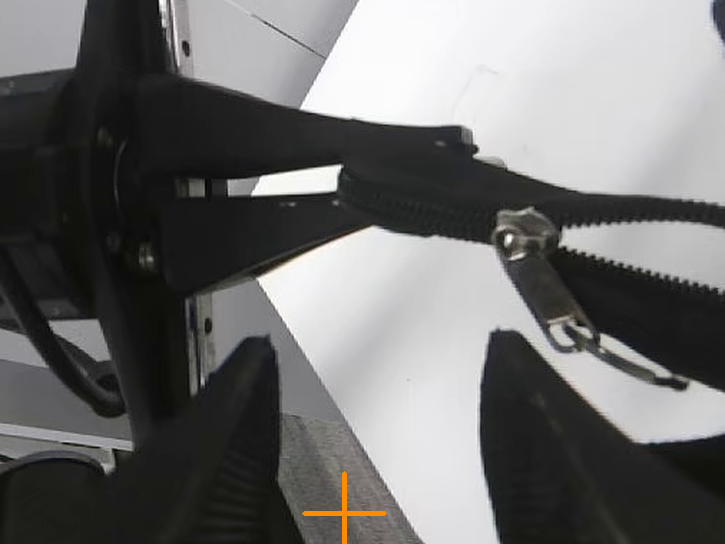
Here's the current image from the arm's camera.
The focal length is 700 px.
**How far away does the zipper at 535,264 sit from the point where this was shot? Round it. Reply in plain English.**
Its depth is about 13 cm.

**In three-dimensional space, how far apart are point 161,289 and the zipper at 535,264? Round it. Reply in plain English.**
Around 11 cm, point to point.

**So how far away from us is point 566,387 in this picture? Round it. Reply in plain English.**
It's roughly 10 cm from the lens.

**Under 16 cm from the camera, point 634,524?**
Yes

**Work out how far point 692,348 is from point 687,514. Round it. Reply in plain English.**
Around 5 cm, point to point.

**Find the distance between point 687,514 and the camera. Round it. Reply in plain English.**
That's 7 cm.

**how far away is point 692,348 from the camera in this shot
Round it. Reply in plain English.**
Approximately 12 cm.

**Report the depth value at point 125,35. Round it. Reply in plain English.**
Looks like 18 cm.

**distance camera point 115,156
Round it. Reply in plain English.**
Estimated at 18 cm.

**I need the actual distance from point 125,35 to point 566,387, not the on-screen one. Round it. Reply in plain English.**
Around 14 cm, point to point.

